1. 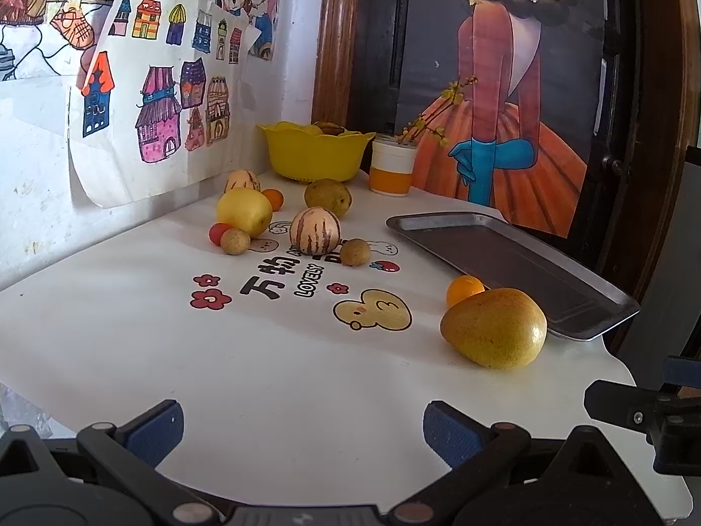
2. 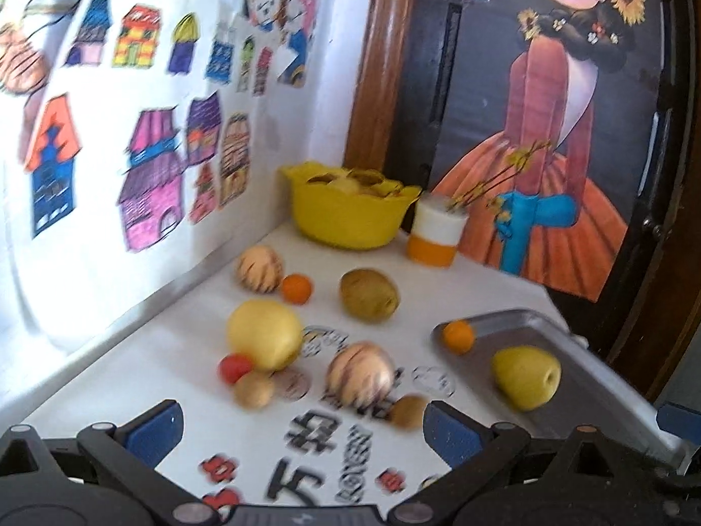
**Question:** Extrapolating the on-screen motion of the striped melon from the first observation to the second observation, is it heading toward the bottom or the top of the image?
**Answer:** The bottom.

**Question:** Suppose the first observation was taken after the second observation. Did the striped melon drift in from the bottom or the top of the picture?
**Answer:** The bottom.

